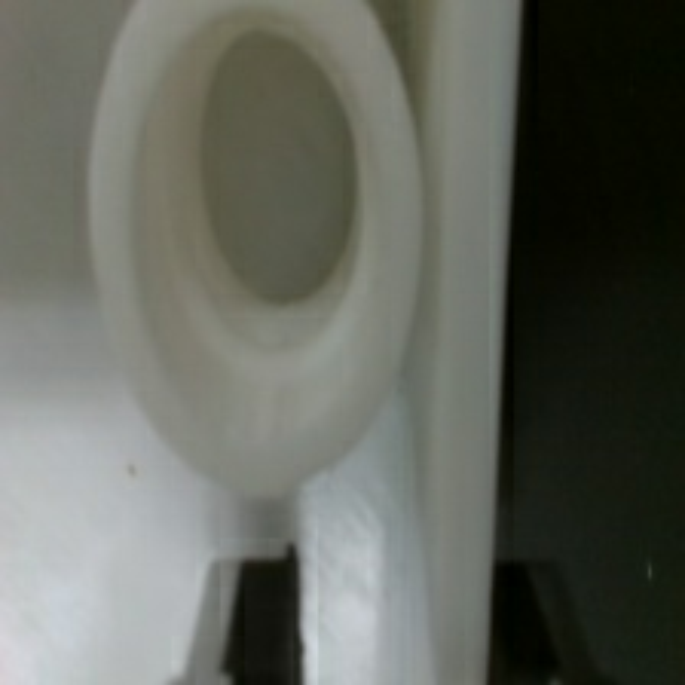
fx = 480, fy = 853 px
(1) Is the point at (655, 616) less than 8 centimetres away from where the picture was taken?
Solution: no
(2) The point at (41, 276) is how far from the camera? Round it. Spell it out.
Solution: eight centimetres
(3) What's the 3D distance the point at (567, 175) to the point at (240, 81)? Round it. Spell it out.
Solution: six centimetres
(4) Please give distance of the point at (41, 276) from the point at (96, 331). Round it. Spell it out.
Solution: one centimetre
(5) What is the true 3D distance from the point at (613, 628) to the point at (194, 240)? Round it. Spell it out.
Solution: ten centimetres
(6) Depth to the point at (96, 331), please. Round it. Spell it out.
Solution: eight centimetres
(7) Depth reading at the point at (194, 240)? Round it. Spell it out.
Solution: eight centimetres
